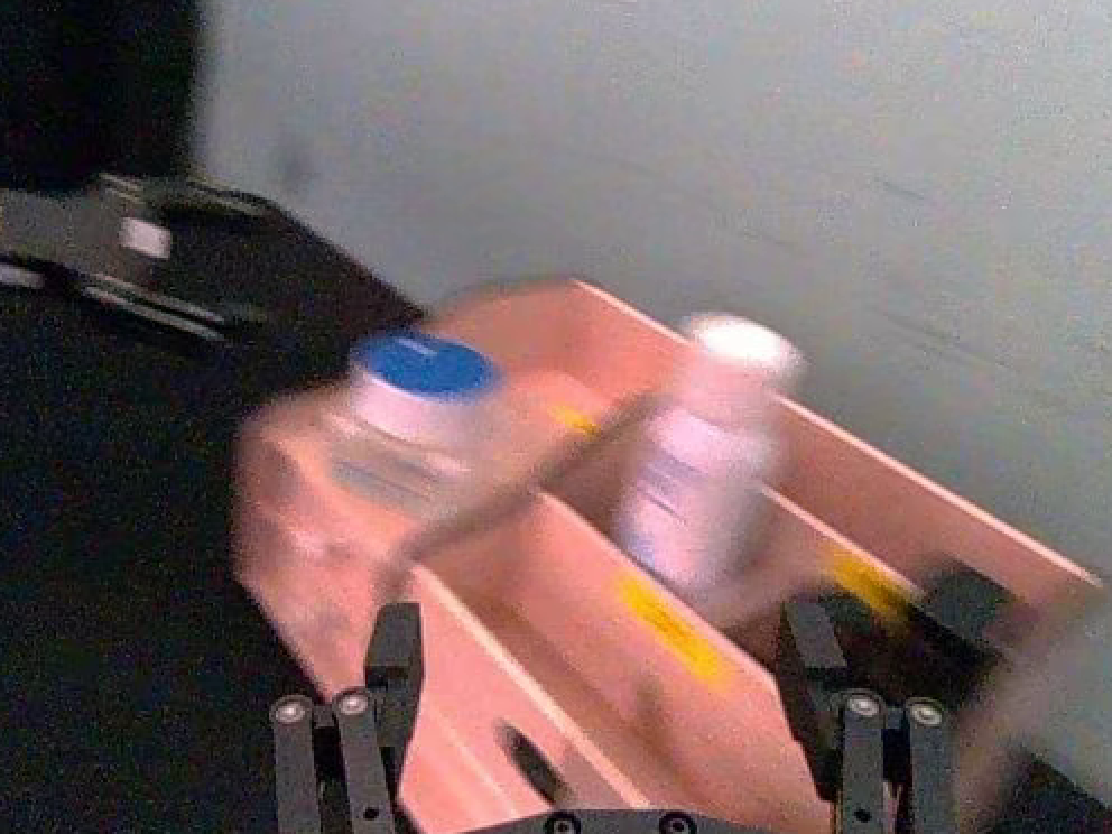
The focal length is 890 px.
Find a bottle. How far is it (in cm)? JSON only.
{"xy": [711, 447], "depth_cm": 29.1}
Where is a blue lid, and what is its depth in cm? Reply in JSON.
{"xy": [422, 364], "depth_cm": 34.6}
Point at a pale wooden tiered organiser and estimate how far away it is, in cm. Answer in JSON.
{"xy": [637, 689], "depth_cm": 31.7}
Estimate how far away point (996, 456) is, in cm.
41.5
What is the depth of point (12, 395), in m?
0.52
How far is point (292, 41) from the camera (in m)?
0.84
